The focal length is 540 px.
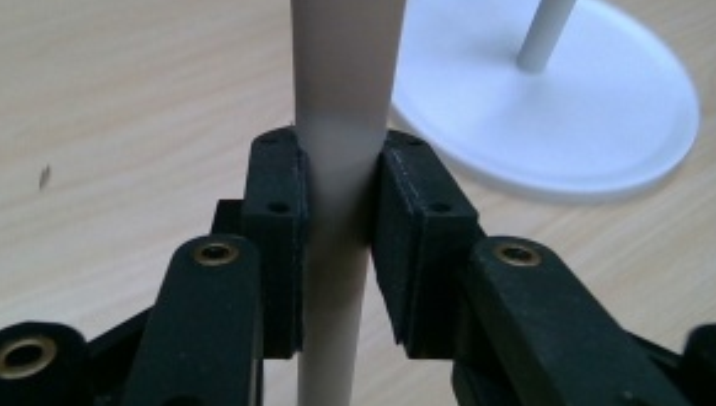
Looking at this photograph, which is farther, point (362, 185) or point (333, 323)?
point (333, 323)

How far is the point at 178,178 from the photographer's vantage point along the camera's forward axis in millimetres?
292

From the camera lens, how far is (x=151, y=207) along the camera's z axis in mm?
279

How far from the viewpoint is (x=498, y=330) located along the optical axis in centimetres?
7.0

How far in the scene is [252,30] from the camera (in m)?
0.37

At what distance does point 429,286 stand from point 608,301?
0.752ft

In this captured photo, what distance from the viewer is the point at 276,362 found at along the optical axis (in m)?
0.24

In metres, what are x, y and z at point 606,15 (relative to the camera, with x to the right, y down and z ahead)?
(0.181, -0.138, 0.406)

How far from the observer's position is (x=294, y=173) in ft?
0.30

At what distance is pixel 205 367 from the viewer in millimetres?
55

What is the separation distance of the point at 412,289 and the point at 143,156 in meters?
0.25

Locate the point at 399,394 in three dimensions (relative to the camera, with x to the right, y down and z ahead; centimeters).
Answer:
(1.8, 8.4, 24.2)

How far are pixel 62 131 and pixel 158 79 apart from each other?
68 millimetres

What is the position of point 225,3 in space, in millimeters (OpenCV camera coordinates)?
(-100, -150, 386)

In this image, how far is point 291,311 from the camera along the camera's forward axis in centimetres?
8.5

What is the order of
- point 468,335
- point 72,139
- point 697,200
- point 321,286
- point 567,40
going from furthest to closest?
point 567,40 → point 697,200 → point 72,139 → point 321,286 → point 468,335

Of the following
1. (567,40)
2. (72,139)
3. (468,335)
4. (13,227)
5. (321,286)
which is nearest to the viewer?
(468,335)

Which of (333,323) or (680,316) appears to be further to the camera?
(680,316)

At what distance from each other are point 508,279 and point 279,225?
33 millimetres

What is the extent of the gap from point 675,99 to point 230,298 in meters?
0.38

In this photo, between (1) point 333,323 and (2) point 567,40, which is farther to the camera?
(2) point 567,40

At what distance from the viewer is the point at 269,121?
324 mm
